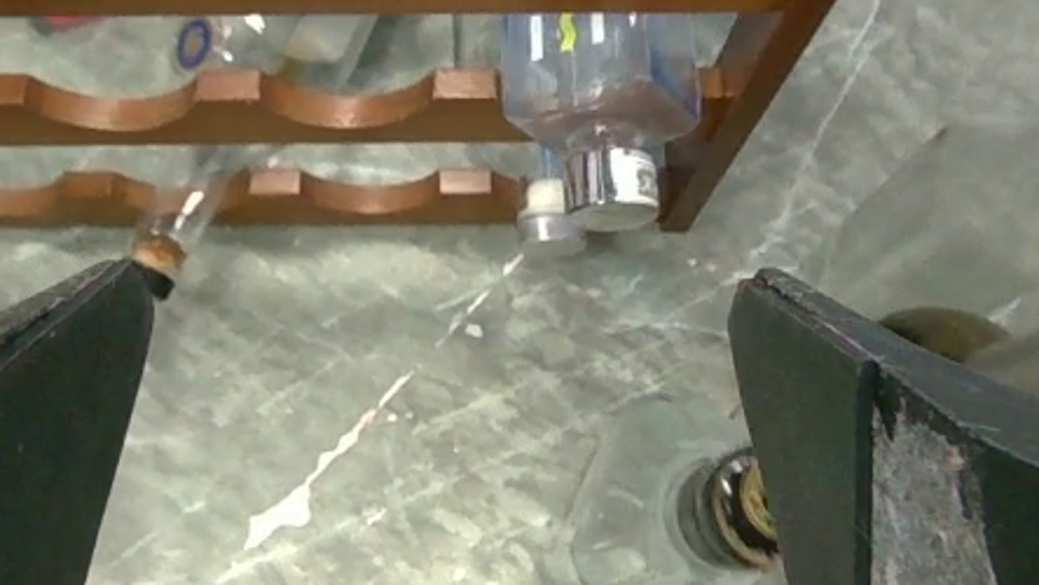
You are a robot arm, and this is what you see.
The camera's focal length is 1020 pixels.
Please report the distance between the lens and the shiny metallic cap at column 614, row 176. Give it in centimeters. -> roughly 36 centimeters
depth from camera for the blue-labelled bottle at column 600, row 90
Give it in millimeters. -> roughly 363 millimeters
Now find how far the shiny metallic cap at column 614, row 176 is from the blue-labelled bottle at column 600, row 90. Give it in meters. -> roughly 0.03 meters
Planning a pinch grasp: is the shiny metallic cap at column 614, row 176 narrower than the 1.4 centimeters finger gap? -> no
